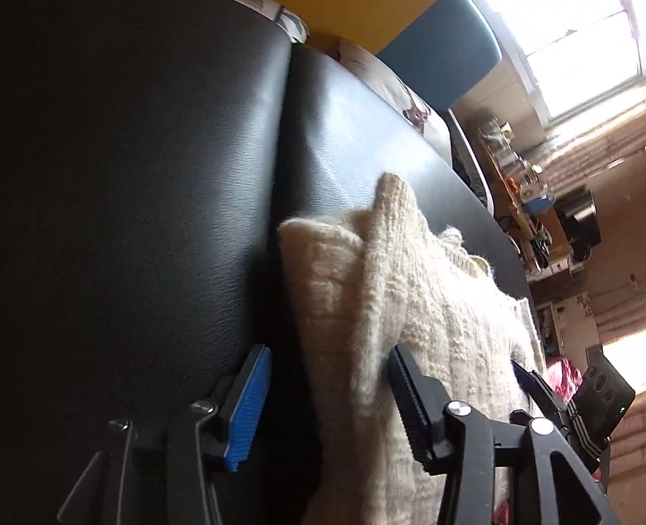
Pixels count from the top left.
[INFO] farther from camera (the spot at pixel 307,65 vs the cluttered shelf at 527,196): The cluttered shelf at 527,196.
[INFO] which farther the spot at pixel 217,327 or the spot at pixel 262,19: The spot at pixel 262,19.
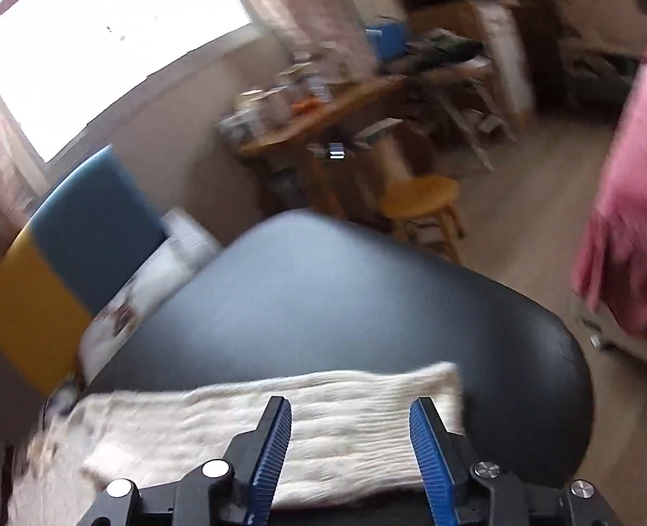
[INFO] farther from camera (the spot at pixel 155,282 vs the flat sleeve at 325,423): The spot at pixel 155,282.
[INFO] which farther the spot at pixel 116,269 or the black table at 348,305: The spot at pixel 116,269.
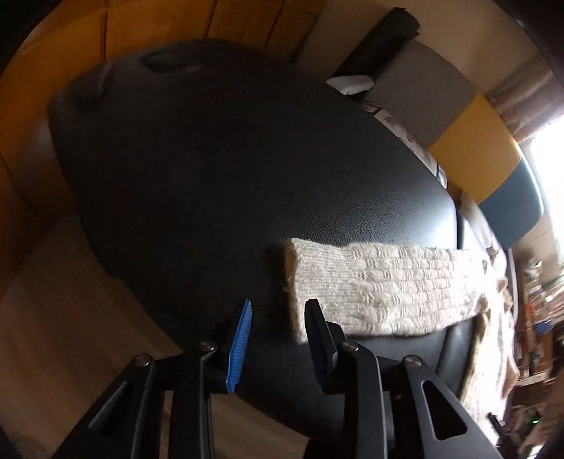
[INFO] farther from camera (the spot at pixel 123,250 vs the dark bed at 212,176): The dark bed at 212,176.
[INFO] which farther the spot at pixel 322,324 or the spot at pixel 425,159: The spot at pixel 425,159.
